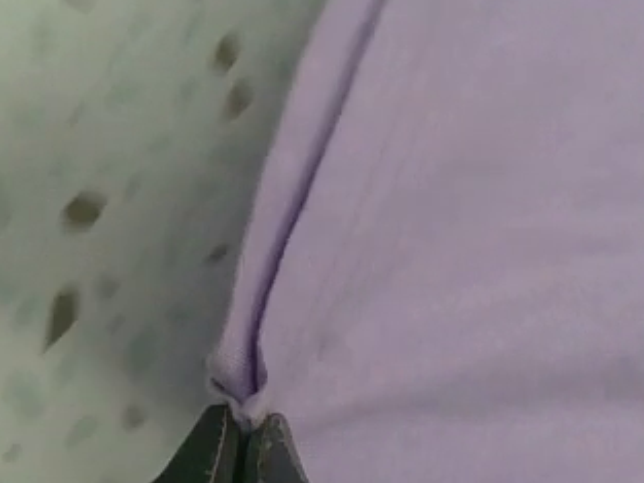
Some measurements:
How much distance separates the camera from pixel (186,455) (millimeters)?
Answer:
approximately 114 millimeters
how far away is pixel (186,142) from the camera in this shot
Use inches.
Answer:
approximately 14.7 inches
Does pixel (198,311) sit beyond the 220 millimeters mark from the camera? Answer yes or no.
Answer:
yes
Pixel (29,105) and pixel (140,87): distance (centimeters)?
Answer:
approximately 5.3 centimeters
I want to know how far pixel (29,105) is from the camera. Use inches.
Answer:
approximately 12.9 inches
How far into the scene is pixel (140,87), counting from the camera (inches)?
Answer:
approximately 14.3 inches
